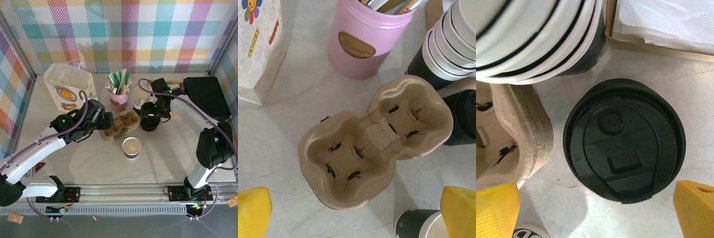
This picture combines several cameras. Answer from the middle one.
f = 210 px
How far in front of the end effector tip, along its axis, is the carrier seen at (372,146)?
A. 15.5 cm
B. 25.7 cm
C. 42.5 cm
A
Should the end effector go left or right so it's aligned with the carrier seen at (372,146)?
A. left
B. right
B
